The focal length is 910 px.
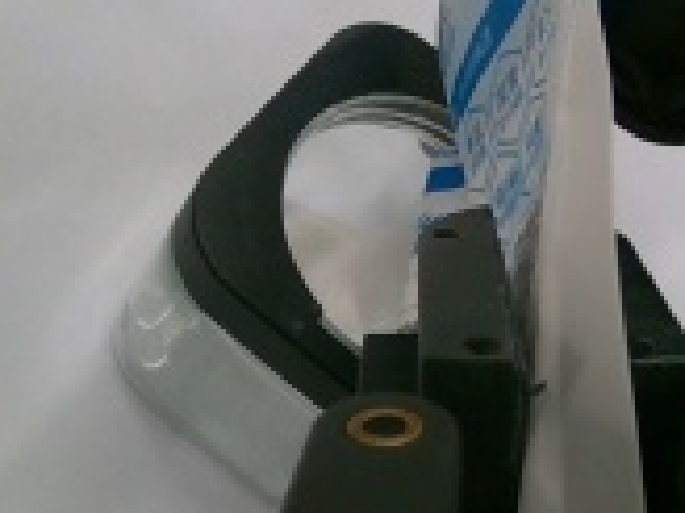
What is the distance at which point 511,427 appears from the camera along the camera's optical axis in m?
0.08

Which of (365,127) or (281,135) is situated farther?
(365,127)

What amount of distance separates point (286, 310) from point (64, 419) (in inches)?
3.32

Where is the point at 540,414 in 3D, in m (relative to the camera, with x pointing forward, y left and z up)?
(0.084, -0.019, -0.015)

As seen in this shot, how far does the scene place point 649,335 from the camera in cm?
8.8

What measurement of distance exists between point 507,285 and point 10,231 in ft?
0.53

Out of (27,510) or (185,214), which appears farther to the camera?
(27,510)

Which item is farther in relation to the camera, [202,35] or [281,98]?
[202,35]

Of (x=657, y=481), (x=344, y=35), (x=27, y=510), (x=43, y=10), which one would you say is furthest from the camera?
(x=43, y=10)

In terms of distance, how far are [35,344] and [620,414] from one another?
0.556 feet

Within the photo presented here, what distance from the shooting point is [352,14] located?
294 mm

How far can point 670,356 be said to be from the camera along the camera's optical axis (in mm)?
84

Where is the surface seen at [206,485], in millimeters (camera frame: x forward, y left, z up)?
(220, 32, -55)

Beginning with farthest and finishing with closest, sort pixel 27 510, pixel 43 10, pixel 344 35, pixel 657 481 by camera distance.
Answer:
1. pixel 43 10
2. pixel 27 510
3. pixel 344 35
4. pixel 657 481

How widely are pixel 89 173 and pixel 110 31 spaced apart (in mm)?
44

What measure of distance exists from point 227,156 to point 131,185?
0.09 meters

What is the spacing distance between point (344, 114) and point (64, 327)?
0.297 ft

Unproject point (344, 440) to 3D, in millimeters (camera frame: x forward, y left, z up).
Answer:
(74, 0, -15)

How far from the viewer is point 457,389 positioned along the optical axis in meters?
0.08

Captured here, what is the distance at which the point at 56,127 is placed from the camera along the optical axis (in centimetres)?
24.0

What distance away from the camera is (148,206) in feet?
0.79

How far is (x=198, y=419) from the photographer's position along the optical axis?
0.22 m

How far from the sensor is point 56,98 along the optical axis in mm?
243
